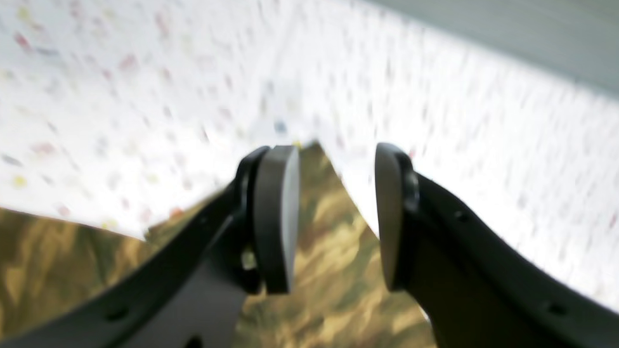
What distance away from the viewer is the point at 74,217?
0.977 ft

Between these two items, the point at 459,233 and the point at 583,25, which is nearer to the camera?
the point at 459,233

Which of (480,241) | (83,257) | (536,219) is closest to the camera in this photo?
(480,241)

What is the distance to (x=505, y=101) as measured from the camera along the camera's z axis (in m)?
0.445

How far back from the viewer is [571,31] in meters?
0.401

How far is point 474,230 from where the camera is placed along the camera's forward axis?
0.238ft

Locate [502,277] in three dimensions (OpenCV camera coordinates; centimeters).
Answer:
(3.4, 1.8, 5.8)

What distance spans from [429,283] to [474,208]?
35.1cm

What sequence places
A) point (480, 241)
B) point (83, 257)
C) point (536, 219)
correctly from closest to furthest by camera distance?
point (480, 241) < point (83, 257) < point (536, 219)

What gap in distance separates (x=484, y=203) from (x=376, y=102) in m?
0.174

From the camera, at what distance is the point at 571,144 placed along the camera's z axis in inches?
17.72

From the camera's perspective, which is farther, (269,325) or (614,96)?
(614,96)

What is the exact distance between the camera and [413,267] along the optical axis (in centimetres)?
9.0

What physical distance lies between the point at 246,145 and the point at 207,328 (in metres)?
0.289

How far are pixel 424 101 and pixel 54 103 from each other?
38.0 centimetres

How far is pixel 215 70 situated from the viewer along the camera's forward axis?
0.370m

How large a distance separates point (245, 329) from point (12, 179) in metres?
0.226

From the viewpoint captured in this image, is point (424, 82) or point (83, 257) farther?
point (424, 82)

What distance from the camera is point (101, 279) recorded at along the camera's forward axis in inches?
11.25

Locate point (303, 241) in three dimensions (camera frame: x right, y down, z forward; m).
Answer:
(-0.005, 0.065, 0.332)

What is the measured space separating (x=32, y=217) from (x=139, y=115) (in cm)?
11.9

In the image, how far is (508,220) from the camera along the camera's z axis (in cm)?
39.7

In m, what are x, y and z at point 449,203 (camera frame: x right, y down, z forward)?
(0.034, 0.007, 0.082)
